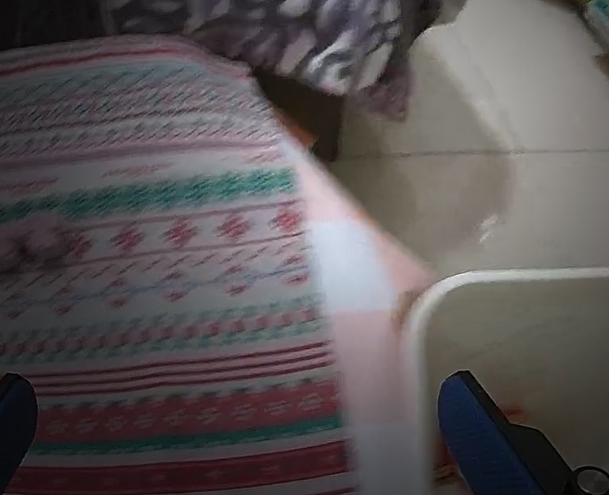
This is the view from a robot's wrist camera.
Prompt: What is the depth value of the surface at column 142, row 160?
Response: 287 millimetres

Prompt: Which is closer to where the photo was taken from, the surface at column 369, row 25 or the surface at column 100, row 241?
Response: The surface at column 100, row 241

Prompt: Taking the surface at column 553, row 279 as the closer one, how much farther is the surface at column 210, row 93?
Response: 82 millimetres

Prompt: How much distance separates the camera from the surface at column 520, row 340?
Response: 290 millimetres

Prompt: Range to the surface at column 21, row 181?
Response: 272 millimetres

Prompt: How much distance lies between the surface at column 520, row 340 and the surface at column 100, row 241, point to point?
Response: 258 millimetres

